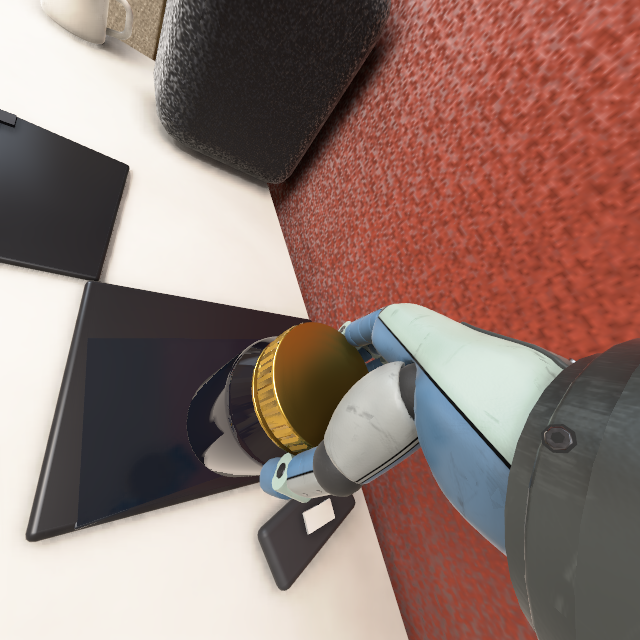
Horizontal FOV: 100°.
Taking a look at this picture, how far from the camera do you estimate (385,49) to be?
1.533ft

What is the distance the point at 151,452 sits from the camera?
0.246 metres

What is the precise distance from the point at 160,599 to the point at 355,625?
21.5cm

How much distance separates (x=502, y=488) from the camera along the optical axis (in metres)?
0.045

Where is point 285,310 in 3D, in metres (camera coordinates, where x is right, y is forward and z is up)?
(-0.060, 0.463, 0.017)

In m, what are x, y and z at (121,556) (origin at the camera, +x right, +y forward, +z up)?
(-0.160, 0.213, -0.190)

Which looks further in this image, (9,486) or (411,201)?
(411,201)

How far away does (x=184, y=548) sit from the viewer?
0.238m

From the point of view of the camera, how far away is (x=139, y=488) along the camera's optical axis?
229 mm

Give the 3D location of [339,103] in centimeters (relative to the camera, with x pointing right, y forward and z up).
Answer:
(4.0, 54.9, 44.8)

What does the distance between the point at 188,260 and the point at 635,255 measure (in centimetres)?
50.5

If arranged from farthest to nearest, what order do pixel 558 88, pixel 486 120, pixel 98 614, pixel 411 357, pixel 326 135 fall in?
pixel 326 135 → pixel 486 120 → pixel 558 88 → pixel 98 614 → pixel 411 357

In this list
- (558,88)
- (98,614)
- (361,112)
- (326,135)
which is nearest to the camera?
(98,614)

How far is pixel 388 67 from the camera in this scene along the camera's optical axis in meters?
0.460

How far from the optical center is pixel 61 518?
19.6 cm

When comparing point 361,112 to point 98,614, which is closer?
point 98,614

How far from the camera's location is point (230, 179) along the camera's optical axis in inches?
21.68

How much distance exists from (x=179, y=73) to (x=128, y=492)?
0.552 meters

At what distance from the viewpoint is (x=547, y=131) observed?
294 mm

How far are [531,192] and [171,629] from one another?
0.539 m

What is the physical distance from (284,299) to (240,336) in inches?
5.21

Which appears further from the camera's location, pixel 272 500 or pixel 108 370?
pixel 272 500

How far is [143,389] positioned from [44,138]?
1.157 feet
